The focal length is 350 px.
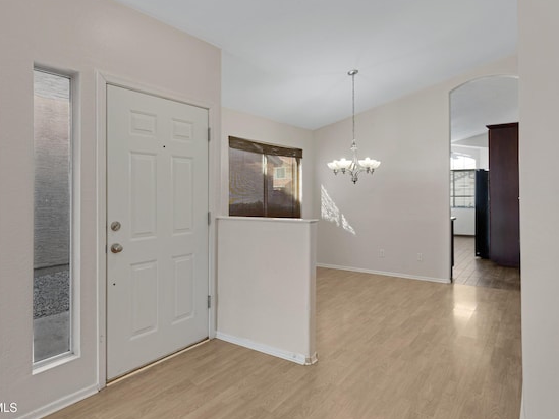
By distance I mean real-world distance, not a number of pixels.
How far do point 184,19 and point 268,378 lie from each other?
2.74 metres

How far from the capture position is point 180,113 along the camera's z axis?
2.77m

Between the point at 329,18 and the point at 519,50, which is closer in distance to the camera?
the point at 519,50

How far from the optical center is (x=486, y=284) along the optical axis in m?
5.22

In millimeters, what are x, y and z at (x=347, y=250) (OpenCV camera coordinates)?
(1214, 737, 6228)

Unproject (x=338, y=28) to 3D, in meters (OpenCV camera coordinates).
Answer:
(0.55, -1.71, 3.29)

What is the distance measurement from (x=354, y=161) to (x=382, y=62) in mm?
1491

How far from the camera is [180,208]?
2791mm

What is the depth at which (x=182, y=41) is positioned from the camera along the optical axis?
2793 mm

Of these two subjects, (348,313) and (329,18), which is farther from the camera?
(348,313)

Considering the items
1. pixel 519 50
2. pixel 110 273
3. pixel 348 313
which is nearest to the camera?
pixel 519 50

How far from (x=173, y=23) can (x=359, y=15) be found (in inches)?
64.4

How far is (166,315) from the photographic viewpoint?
2690mm

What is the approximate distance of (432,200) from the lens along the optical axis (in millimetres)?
5383

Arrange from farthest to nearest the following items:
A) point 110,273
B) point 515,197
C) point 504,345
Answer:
point 515,197 > point 504,345 > point 110,273

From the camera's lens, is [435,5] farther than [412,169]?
No

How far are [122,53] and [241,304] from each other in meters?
2.14

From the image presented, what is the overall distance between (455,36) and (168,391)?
14.5 feet

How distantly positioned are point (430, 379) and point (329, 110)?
434 centimetres

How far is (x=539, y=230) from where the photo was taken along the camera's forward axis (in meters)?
1.54

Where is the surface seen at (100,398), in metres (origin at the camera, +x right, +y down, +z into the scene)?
(-1.13, 1.19, 2.15)

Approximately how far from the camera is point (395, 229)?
225 inches

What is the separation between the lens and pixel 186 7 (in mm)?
2524
